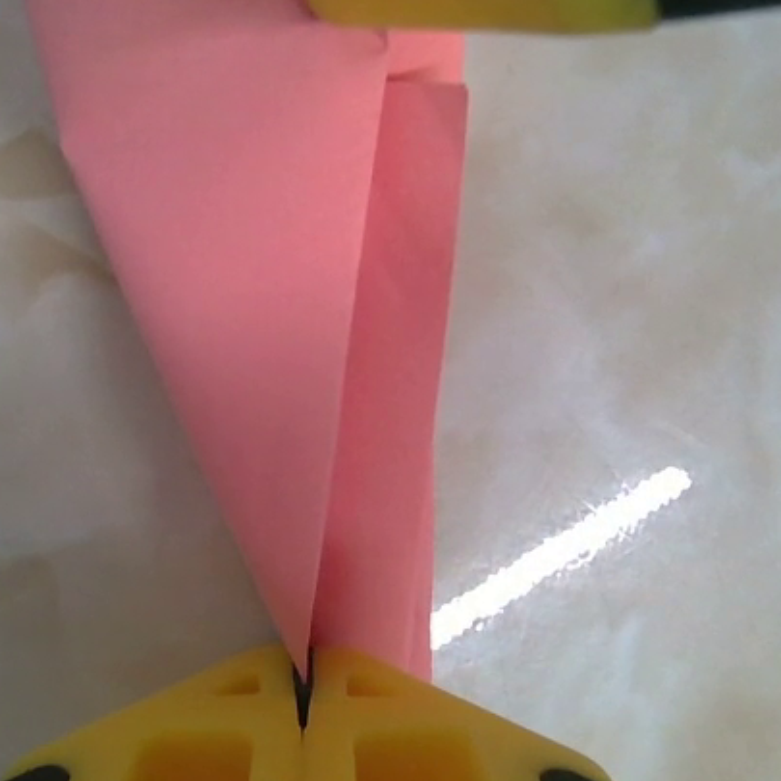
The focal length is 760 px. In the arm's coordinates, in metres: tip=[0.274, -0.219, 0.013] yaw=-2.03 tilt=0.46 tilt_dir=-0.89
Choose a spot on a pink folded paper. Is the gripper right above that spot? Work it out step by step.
Pink folded paper: pixel (272, 292)
Spot straight below the gripper: (301, 682)
Gap right in the image ≈ -0.006 m
Gap up in the image ≈ 0.047 m
Image right, in the arm's axes = (cos(yaw), sin(yaw)) = (cos(-2.03), sin(-2.03)) = (-0.443, -0.896)
Image up, in the arm's axes = (-sin(yaw), cos(yaw)) = (0.896, -0.443)
Move = gap right × image right + gap up × image up = -0.006 × (-0.443, -0.896) + 0.047 × (0.896, -0.443) = (0.045, -0.015) m
New position = tip + move = (0.274, -0.219) + (0.045, -0.015) = (0.319, -0.234) m
Distance to move = √(0.045² + (-0.015)²) = 0.047 m
Lined up (within 0.02 m)? 0.047 ≥ 0.02, so no
